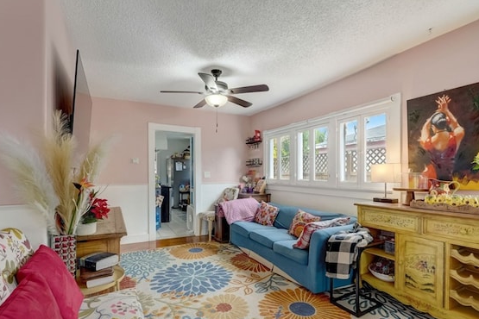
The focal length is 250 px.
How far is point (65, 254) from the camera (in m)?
1.622
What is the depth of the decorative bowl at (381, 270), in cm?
258.6
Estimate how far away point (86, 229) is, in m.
1.868
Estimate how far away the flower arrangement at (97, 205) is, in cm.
185.9
